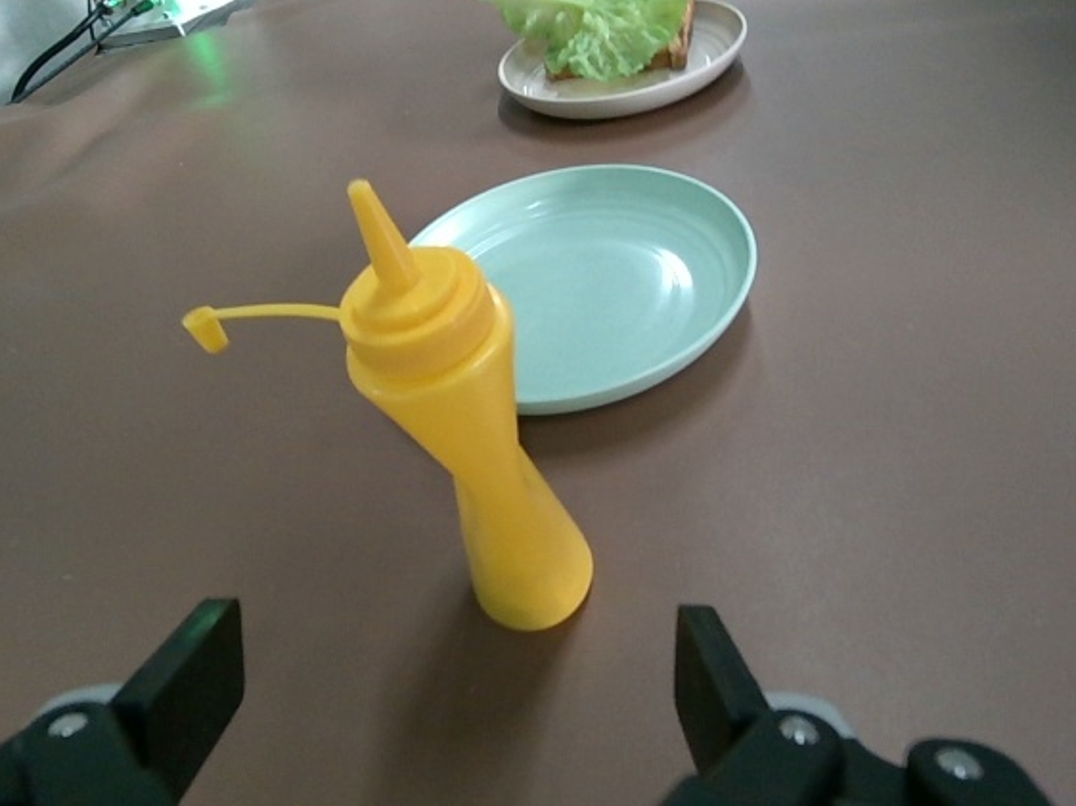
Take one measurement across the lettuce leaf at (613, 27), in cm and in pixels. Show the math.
Real size ≈ 14.2 cm
Opposite edges: (510, 27), (680, 27)
Apparent size = 680 − 510 = 170 px
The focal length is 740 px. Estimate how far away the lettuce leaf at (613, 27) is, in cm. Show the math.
Distance from the camera = focal length × real size ÷ apparent size = 740 × 14.2 ÷ 170 = 61.8 cm
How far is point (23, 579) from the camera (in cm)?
34.3
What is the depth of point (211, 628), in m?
0.135
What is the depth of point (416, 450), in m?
0.347
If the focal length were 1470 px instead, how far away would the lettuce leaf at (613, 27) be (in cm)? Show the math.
Distance from the camera = focal length × real size ÷ apparent size = 1470 × 14.2 ÷ 170 = 122.8 cm
